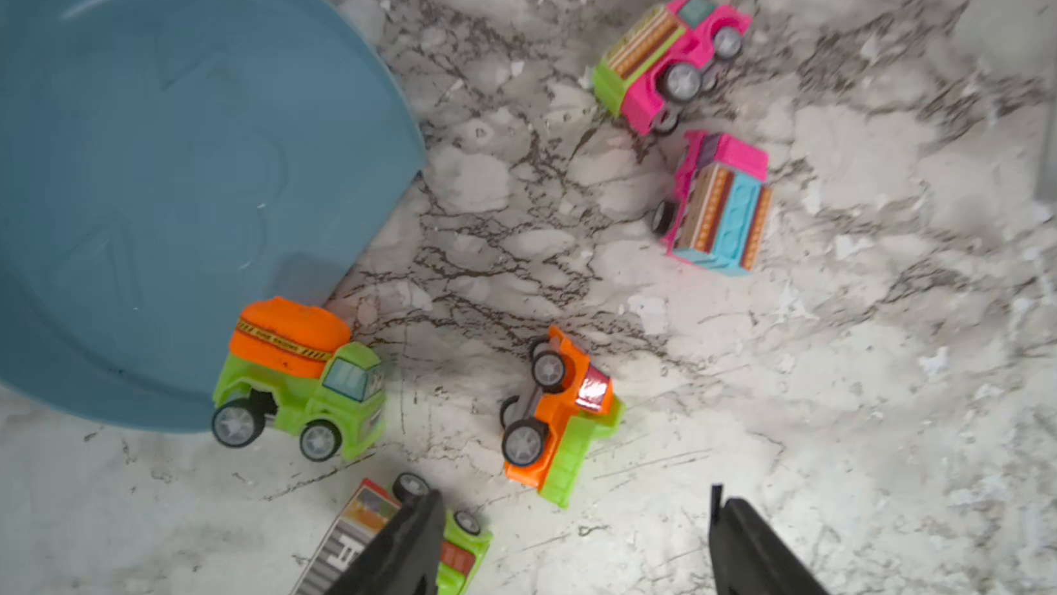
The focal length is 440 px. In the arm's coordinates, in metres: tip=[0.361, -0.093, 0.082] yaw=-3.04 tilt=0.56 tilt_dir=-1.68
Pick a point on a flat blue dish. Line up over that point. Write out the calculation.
Flat blue dish: at (114, 160)
Where the gripper would land: (555, 447)
Gap right in the image ≈ -0.147 m
Gap up in the image ≈ 0.088 m
Image right, in the arm's axes = (cos(yaw), sin(yaw)) = (cos(-3.04), sin(-3.04)) = (-0.995, -0.101)
Image up, in the arm's axes = (-sin(yaw), cos(yaw)) = (0.101, -0.995)
Move = gap right * image right + gap up * image up = -0.147 * (-0.995, -0.101) + 0.088 * (0.101, -0.995) = (0.155, -0.073) m
New position = tip + move = (0.361, -0.093) + (0.155, -0.073) = (0.516, -0.166) m
Length of the move = sqrt(0.155^2 + (-0.073)^2) = 0.171 m
Lined up before the move (within 0.02 m)? 0.171 >= 0.02, so no
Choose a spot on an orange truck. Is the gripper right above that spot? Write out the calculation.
Orange truck: at (557, 416)
Where the gripper would land: (555, 447)
Gap right in the image ≈ 0.001 m
Gap up in the image ≈ 0.008 m
Image right, in the arm's axes = (cos(yaw), sin(yaw)) = (cos(-3.04), sin(-3.04)) = (-0.995, -0.101)
Image up, in the arm's axes = (-sin(yaw), cos(yaw)) = (0.101, -0.995)
Move = gap right * image right + gap up * image up = 0.001 * (-0.995, -0.101) + 0.008 * (0.101, -0.995) = (0.000, -0.008) m
New position = tip + move = (0.361, -0.093) + (0.000, -0.008) = (0.361, -0.101) m
Length of the move = sqrt(0.000^2 + (-0.008)^2) = 0.008 m
Lined up (within 0.02 m)? 0.008 < 0.02, so yes
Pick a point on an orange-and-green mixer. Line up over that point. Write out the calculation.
Orange-and-green mixer: at (298, 380)
Where the gripper would land: (555, 447)
Gap right in the image ≈ -0.078 m
Gap up in the image ≈ 0.021 m
Image right, in the arm's axes = (cos(yaw), sin(yaw)) = (cos(-3.04), sin(-3.04)) = (-0.995, -0.101)
Image up, in the arm's axes = (-sin(yaw), cos(yaw)) = (0.101, -0.995)
Move = gap right * image right + gap up * image up = -0.078 * (-0.995, -0.101) + 0.021 * (0.101, -0.995) = (0.080, -0.013) m
New position = tip + move = (0.361, -0.093) + (0.080, -0.013) = (0.441, -0.106) m
Length of the move = sqrt(0.080^2 + (-0.013)^2) = 0.081 m
Lined up before the move (within 0.02 m)? 0.081 >= 0.02, so no
